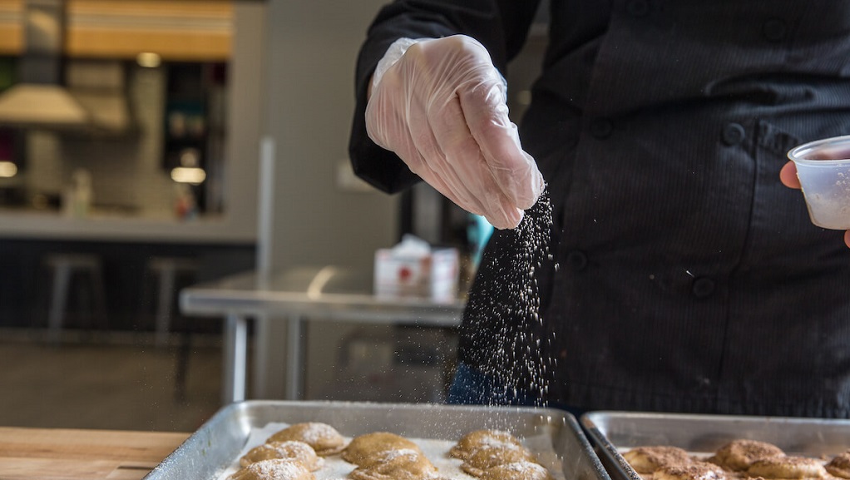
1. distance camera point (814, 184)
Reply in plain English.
Measured from the camera, point (814, 184) is 102.2 centimeters away.
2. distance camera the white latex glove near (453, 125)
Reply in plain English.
Measured from the camera, the white latex glove near (453, 125) is 93.2 centimeters away.
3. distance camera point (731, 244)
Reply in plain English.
Measured from the camera, point (731, 244) is 116.2 centimeters away.
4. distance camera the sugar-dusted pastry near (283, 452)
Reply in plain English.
Measured from the camera, the sugar-dusted pastry near (283, 452) is 102.9 centimeters away.
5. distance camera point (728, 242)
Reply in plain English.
Measured from the camera, point (728, 242) is 116.3 centimeters away.
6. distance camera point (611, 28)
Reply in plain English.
Measured from the camera, point (611, 28) is 118.6 centimeters away.
